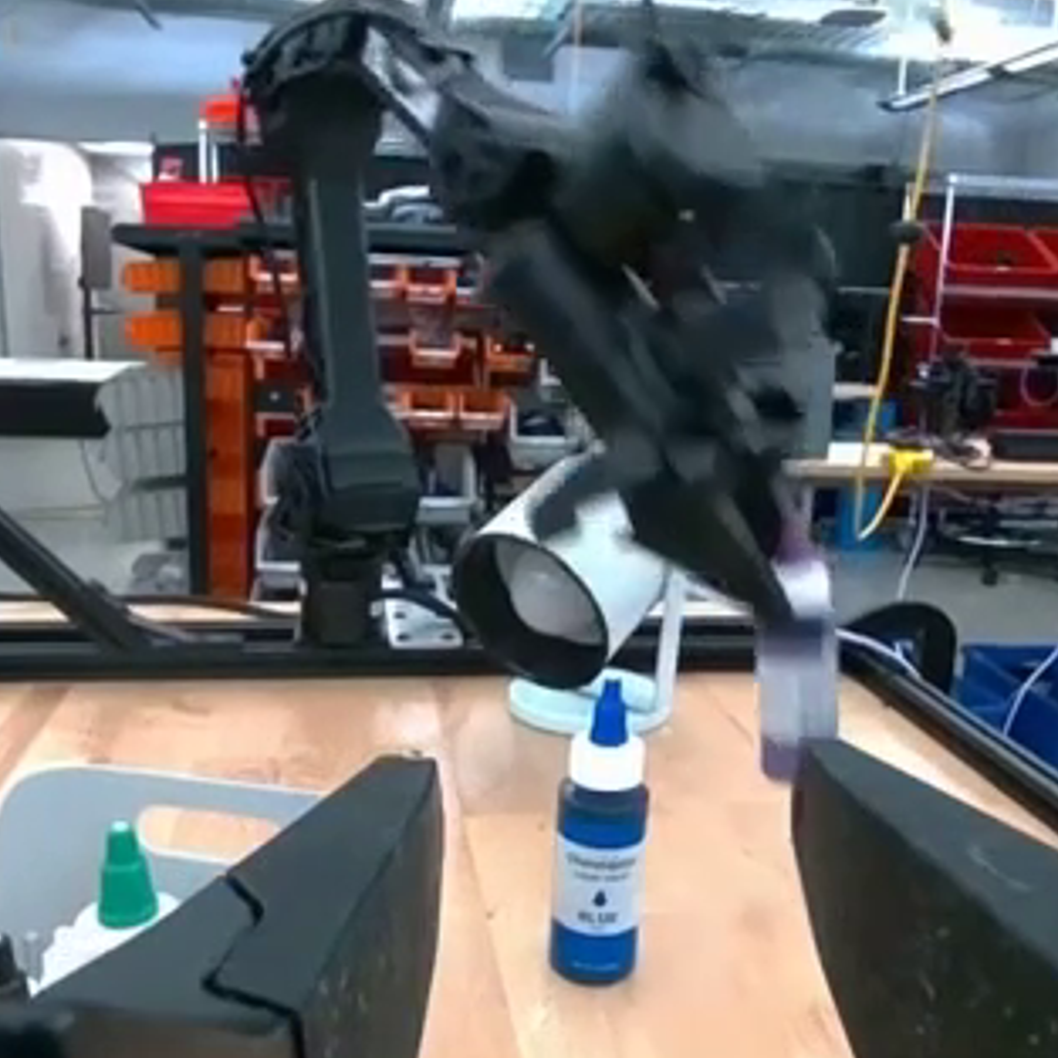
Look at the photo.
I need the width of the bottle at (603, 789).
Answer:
approx. 30 mm
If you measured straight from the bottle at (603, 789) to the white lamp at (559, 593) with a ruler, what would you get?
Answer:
approx. 229 mm
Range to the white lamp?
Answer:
approx. 603 mm
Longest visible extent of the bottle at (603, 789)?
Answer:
approx. 113 mm
